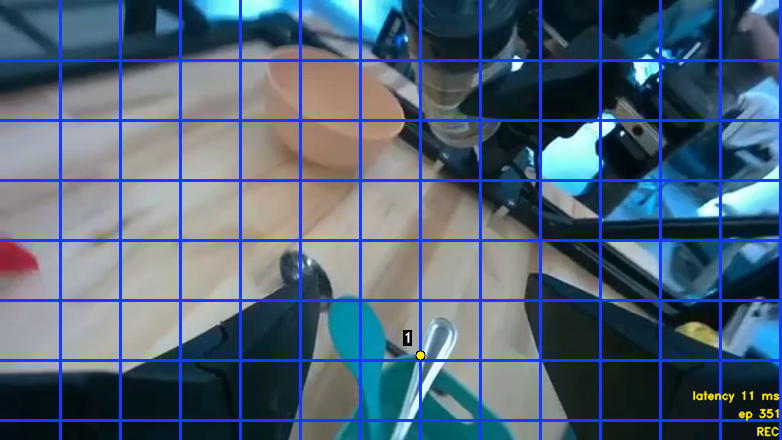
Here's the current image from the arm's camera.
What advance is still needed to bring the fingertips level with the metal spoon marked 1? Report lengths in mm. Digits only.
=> 108
